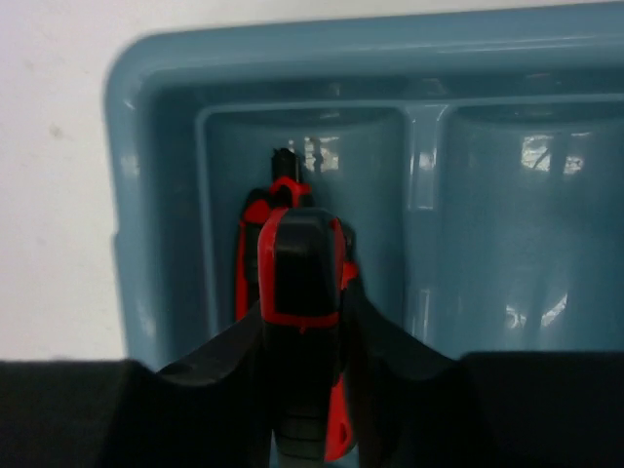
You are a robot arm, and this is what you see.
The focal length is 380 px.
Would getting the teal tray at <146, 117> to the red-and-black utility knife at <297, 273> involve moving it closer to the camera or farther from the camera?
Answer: closer
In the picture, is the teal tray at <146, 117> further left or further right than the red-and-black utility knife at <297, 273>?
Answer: left
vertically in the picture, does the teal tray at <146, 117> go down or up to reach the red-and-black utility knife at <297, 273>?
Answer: down
